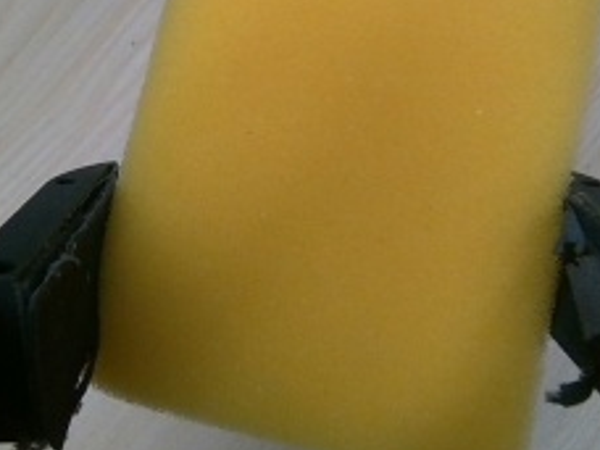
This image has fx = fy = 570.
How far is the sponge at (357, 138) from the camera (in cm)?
8.7
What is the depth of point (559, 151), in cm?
8.5
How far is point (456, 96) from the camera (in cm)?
8.2
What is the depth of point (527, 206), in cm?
8.2
